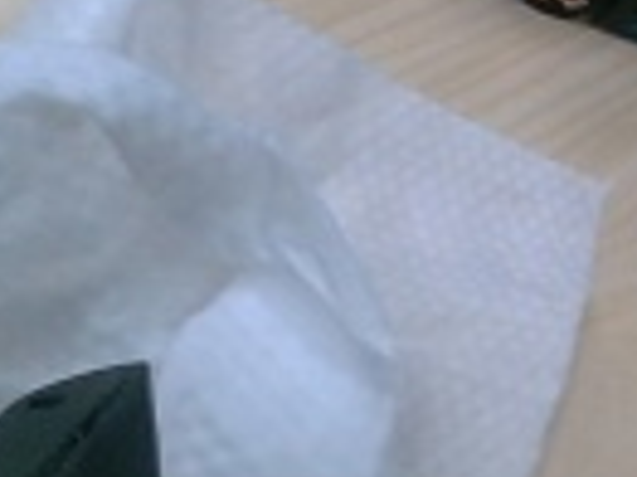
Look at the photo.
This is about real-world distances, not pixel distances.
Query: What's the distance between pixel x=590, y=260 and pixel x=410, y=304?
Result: 3.6cm
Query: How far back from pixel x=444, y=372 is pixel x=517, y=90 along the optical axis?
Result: 4.8cm
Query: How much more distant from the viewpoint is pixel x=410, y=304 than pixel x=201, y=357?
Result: 4.3cm
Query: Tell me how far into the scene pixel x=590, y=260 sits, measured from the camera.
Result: 18.8cm
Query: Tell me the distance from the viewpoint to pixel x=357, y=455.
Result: 13.0cm
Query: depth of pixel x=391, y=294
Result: 17.8cm
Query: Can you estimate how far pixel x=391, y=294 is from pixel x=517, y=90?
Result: 6.3cm
